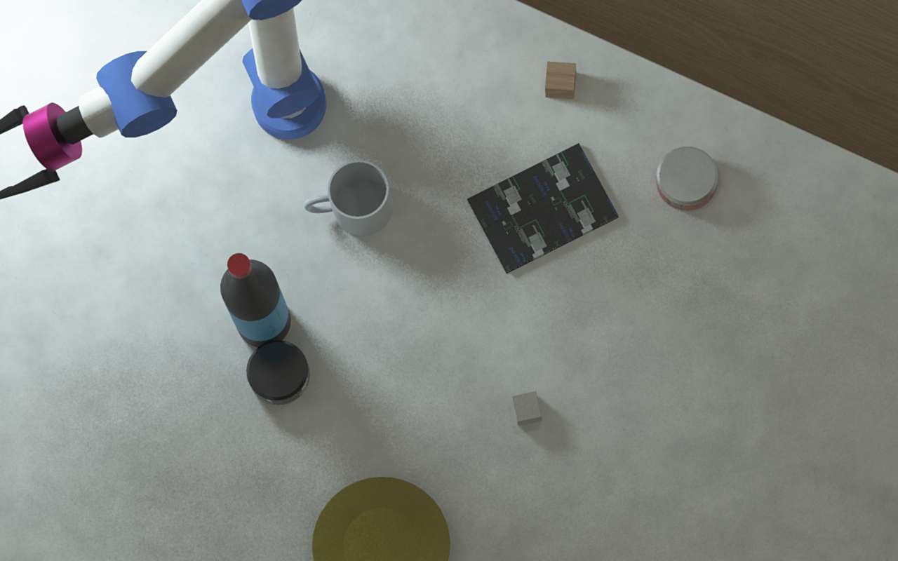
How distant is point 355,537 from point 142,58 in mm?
722

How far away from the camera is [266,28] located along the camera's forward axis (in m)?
4.128

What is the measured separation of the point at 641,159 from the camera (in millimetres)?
4467

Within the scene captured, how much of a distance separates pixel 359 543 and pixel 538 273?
45.0cm

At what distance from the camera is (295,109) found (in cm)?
440.7

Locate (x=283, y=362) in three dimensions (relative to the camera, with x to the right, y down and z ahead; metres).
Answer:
(-0.226, 0.113, 4.382)

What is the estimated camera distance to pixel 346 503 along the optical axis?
4350 mm

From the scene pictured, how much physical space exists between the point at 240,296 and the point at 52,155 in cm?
30.7

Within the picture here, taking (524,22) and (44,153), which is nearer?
(44,153)

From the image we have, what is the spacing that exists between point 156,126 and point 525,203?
566mm

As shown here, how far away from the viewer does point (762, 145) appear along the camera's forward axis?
14.642 ft

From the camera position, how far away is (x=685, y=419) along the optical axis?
4368 mm

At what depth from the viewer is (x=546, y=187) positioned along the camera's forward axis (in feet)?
14.613

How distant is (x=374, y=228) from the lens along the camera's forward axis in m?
4.438

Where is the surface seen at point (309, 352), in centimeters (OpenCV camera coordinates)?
(-19.2, 9.9, 442.0)

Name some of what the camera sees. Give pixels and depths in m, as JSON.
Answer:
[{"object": "can", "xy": [687, 178], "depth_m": 4.420}, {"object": "mug", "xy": [356, 198], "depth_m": 4.469}]
